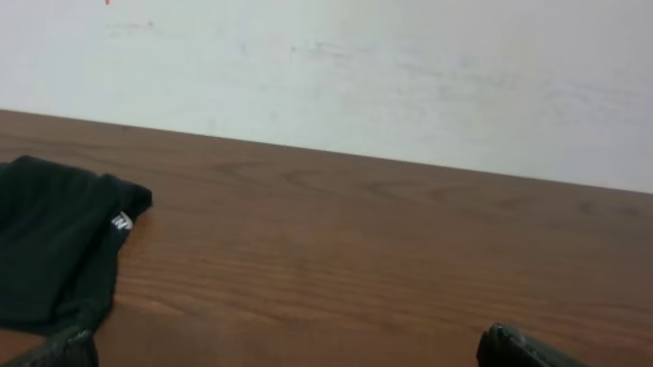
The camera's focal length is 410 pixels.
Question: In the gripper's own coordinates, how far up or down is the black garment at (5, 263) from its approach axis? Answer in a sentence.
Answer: The up/down move of the end effector in its own frame that lines it up with the black garment at (5, 263) is 99 millimeters down.

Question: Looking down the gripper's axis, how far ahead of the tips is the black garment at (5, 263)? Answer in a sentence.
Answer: The approach depth from the fingertips to the black garment at (5, 263) is about 176 millimeters.

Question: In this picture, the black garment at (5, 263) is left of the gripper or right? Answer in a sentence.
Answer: The black garment at (5, 263) lies to the gripper's left.

